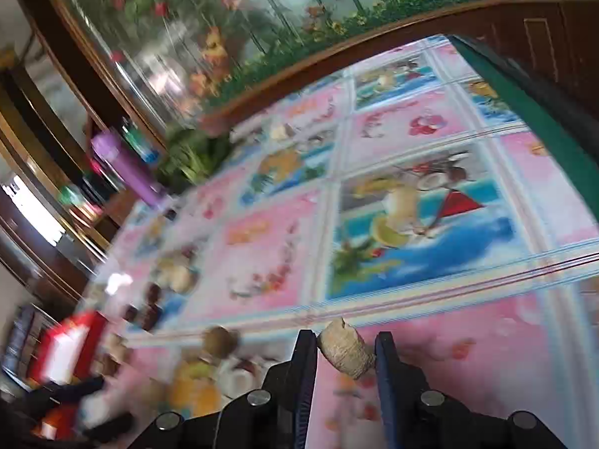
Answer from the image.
To place the purple flask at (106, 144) at the pale tan peeled fruit at (344, 349), the robot would have to move it horizontally to the right in the image.
versus the purple flask, the pale tan peeled fruit at (344, 349) in camera depth: closer
The way the pale tan peeled fruit at (344, 349) must go, vertically in the frame, to land at the purple flask is up.
